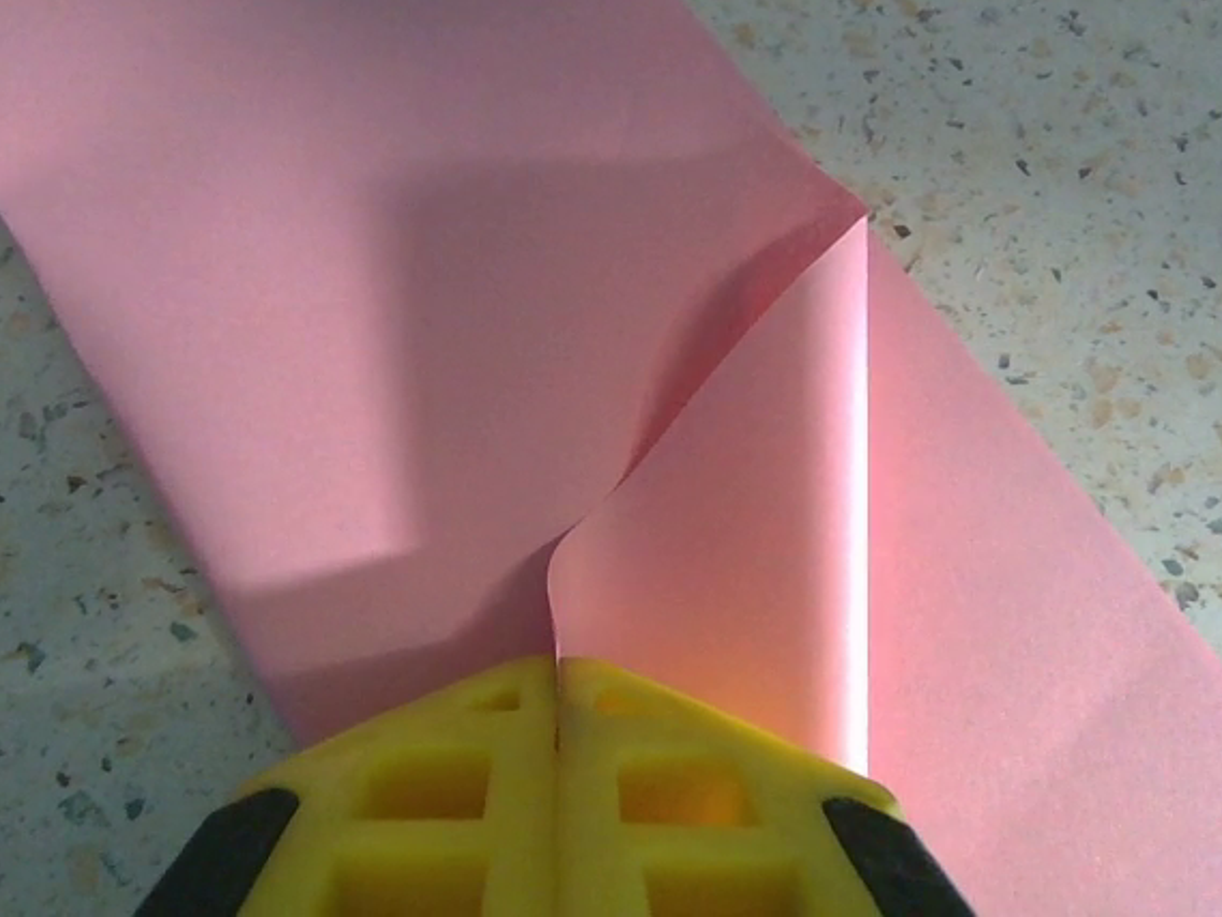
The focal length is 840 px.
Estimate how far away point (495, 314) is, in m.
0.109
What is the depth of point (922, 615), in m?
0.100
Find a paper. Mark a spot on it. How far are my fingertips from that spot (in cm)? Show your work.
Where the fingertips would meet: at (556, 707), depth ≈ 9.3 cm
Paper: at (462, 299), depth ≈ 10.9 cm
Ahead = object depth - fingertip depth = 10.9 - 9.3 = 1.6 cm
Right of the fingertips ≈ -1.2 cm
Down from the fingertips ≈ -4.7 cm
Distance = √(ahead² + right² + down²) = √(1.6² + (-1.2)² + (-4.7)²) = 5.1 cm
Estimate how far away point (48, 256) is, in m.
0.109
